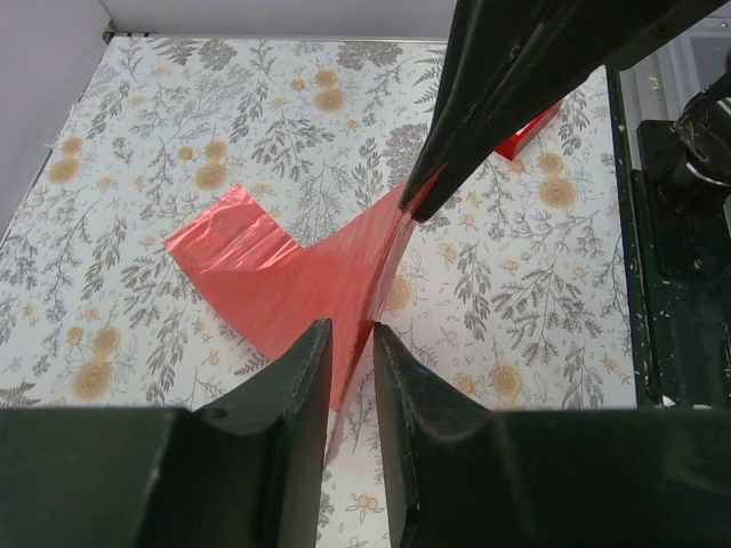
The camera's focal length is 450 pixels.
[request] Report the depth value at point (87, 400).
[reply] It's 44.3 cm away.
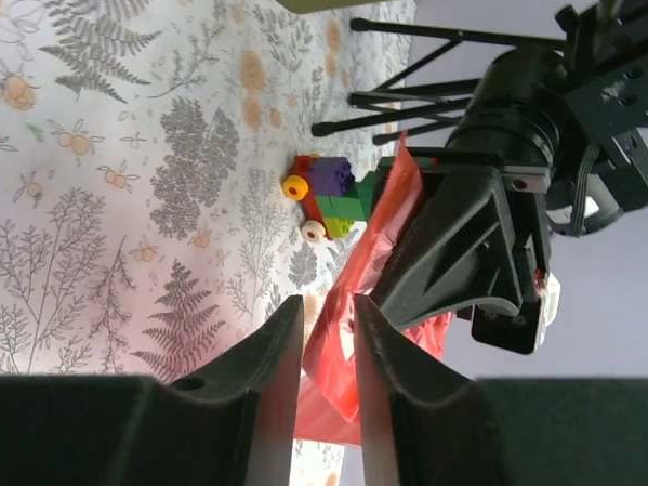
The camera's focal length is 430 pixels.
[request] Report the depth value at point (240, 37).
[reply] It's 41.3 cm away.
